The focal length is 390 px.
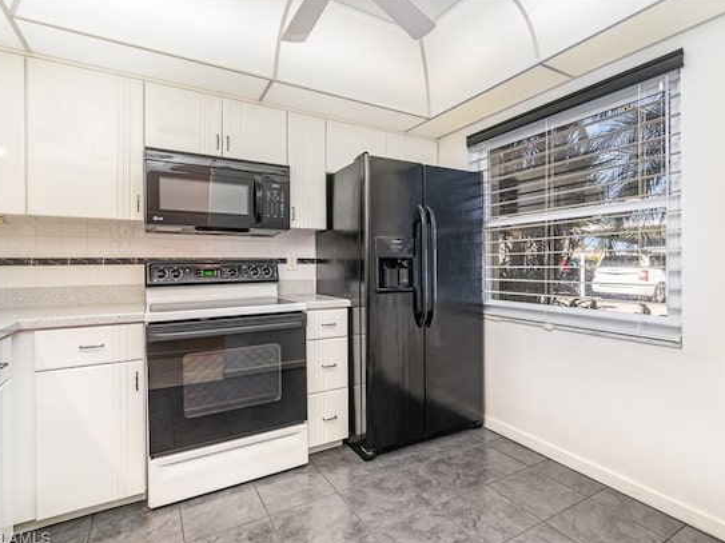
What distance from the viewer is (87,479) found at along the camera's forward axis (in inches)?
72.7

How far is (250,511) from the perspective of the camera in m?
1.88

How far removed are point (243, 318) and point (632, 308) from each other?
6.64 ft

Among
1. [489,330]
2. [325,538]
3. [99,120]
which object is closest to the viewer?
[325,538]

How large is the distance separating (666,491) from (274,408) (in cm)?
200

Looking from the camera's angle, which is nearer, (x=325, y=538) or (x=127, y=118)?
(x=325, y=538)

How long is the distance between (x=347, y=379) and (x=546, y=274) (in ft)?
4.68

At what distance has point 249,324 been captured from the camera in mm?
2103

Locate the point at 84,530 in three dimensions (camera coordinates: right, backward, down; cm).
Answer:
(-123, -180, 115)

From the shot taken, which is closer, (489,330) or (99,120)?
(99,120)

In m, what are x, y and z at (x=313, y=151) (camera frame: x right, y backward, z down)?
(-0.33, -2.71, -0.83)

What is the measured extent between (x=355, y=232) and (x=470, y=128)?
4.26 feet

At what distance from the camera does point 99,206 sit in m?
2.15

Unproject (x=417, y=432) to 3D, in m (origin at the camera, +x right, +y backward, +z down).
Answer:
(0.36, -2.45, 1.03)

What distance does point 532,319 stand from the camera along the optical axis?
95.5 inches

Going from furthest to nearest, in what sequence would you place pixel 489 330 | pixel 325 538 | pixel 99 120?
pixel 489 330
pixel 99 120
pixel 325 538

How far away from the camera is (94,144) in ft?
6.98

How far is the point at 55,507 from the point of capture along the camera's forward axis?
1796 mm

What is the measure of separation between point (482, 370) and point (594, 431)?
0.83 meters

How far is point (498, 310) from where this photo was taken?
268 centimetres

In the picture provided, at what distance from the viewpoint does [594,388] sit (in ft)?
6.73

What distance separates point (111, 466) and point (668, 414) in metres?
2.63
